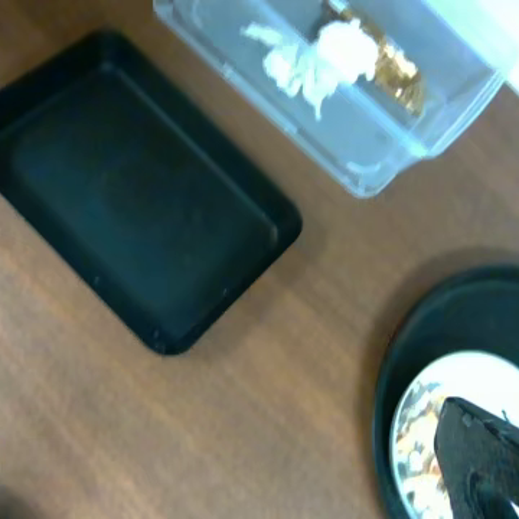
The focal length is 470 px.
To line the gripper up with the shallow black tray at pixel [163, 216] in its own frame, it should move 4.8 cm left and 8.4 cm down.
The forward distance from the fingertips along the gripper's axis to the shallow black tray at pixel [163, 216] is 34.0 cm.
